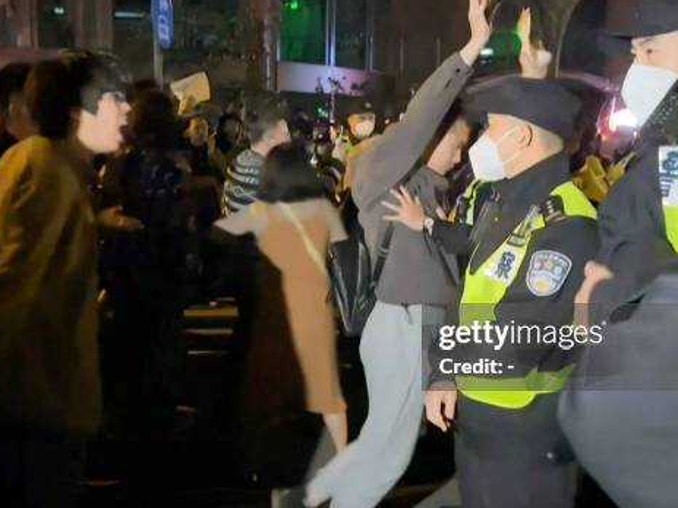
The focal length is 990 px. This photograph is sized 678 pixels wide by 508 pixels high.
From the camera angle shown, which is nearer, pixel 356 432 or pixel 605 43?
pixel 605 43

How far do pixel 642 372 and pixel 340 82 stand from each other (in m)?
5.29

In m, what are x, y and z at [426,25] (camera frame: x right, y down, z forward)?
(0.29, -0.74, 3.20)

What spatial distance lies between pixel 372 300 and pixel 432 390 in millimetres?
458

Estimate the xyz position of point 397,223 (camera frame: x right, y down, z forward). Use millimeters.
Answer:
(173, -91, 2911)

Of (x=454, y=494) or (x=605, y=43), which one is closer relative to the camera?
(x=605, y=43)

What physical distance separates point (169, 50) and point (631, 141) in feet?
19.7

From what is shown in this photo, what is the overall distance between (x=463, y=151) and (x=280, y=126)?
811 mm

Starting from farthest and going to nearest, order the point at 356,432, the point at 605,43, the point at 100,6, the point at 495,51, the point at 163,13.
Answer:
the point at 100,6, the point at 163,13, the point at 356,432, the point at 495,51, the point at 605,43

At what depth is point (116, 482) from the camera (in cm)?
398

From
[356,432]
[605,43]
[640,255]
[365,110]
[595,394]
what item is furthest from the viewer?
[365,110]

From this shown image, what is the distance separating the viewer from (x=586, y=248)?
7.17ft

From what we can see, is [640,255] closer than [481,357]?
Yes

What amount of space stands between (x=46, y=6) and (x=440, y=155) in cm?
1182

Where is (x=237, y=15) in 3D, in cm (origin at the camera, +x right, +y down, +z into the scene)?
(-95, -224, 926)

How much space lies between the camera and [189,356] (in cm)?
571

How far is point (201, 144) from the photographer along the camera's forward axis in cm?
519

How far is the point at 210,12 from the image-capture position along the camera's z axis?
11360mm

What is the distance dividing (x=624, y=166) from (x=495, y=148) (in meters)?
0.36

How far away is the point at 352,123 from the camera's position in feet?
17.1

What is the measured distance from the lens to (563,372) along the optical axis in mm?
2157

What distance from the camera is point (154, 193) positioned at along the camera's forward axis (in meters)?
4.25

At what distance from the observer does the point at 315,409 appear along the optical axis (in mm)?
3291
